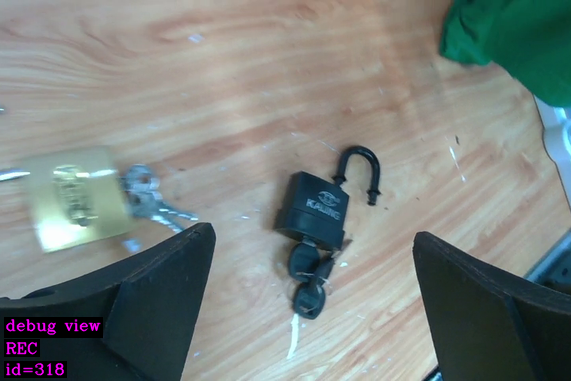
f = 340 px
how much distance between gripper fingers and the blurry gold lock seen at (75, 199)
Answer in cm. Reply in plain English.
The blurry gold lock seen at (75, 199) sits 14.7 centimeters from the gripper's fingertips.

